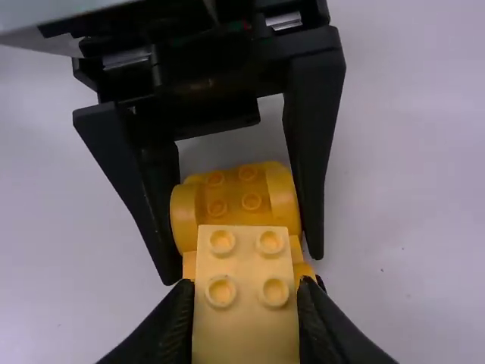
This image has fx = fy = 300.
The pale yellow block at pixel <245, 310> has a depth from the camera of 3.4 in.
